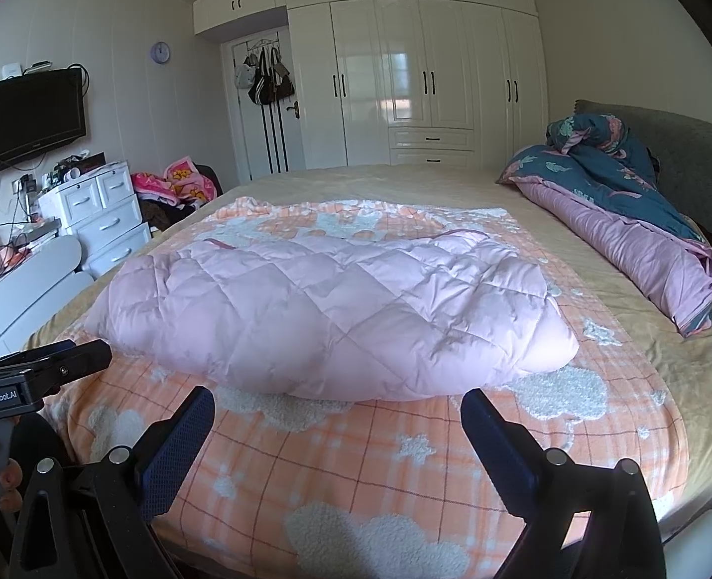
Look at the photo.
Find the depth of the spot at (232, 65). 2.65 m
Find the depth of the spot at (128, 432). 0.25 m
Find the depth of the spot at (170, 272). 0.38 m
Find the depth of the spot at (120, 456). 0.06 m
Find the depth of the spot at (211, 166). 2.80 m
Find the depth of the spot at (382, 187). 1.21 m
